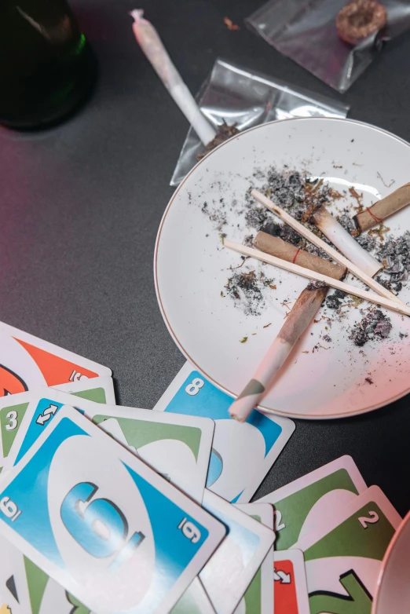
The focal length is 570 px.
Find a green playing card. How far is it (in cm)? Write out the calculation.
Location: (312, 499)
Edge pixels: (275, 528), (356, 466)
Size in the image = √((356 − 275)² + (528 − 466)²) = 102 px
Physical size ≈ 4.6 cm
Depth = focal length × physical size / size in the image = 570 × 4.6 / 102 = 25.7 cm
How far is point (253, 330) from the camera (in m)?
0.26
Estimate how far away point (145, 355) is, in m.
0.28
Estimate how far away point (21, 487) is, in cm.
26.1
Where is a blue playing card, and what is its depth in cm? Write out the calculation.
Location: (229, 435)
Edge pixels: (177, 374), (264, 476)
Size in the image = √((264 − 177)² + (476 − 374)²) = 134 px
Physical size ≈ 6.2 cm
Depth = focal length × physical size / size in the image = 570 × 6.2 / 134 = 26.4 cm
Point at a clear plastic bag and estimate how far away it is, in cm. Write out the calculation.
Location: (249, 106)
Edge pixels: (189, 129), (346, 104)
Size in the image = √((346 − 189)² + (129 − 104)²) = 159 px
Physical size ≈ 8.5 cm
Depth = focal length × physical size / size in the image = 570 × 8.5 / 159 = 30.5 cm
